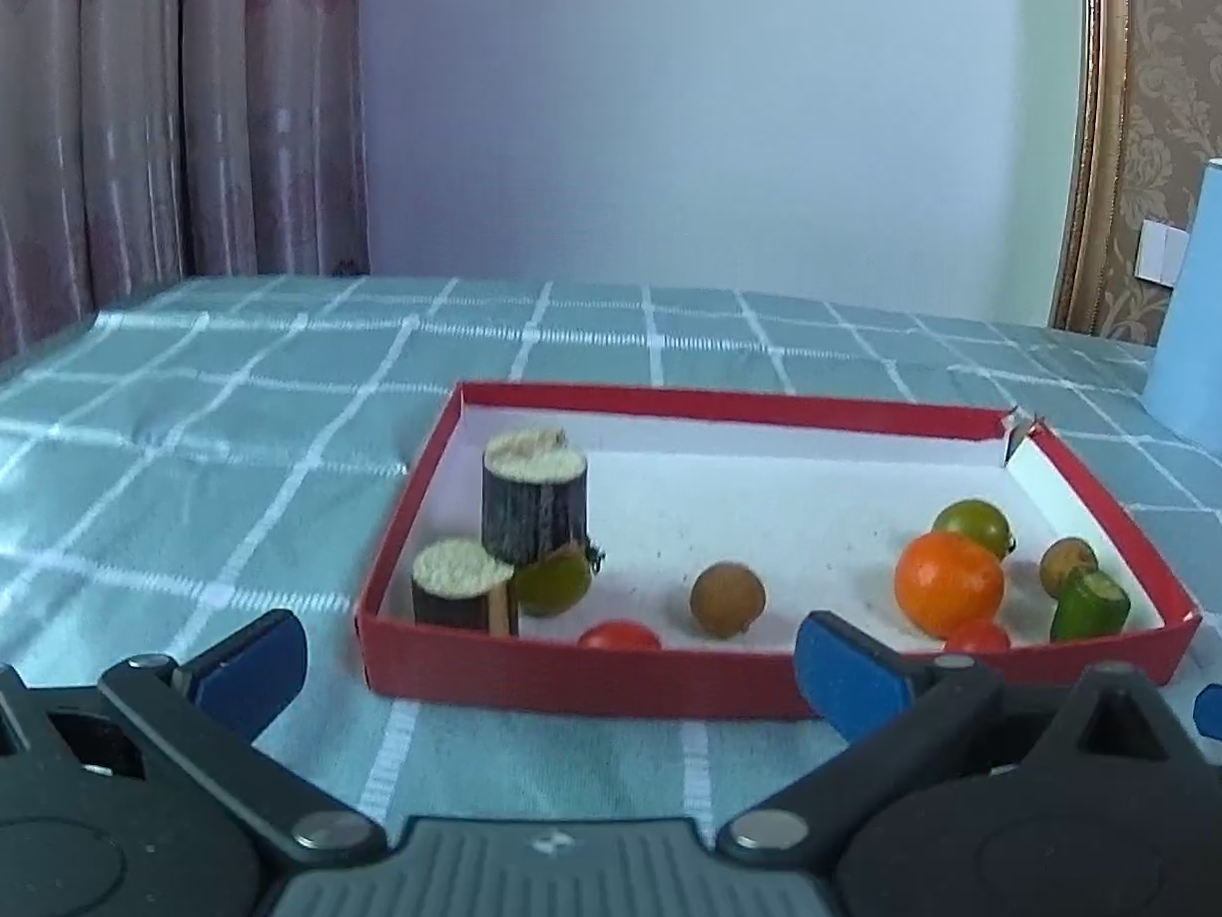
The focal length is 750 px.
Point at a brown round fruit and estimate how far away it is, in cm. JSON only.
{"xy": [1069, 553], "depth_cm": 25.9}
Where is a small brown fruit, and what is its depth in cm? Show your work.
Position in the image: (725, 598)
Edge pixels: (700, 625), (753, 572)
Apparent size = √((753 - 700)² + (625 - 572)²) = 75 px
Real size ≈ 2.6 cm
Distance from the camera = focal length × real size / apparent size = 750 × 2.6 / 75 = 26.0 cm
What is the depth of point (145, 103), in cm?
78.0
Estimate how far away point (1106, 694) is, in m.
0.07
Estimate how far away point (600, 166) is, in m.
1.18
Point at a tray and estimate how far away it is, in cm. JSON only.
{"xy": [809, 490], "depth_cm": 34.8}
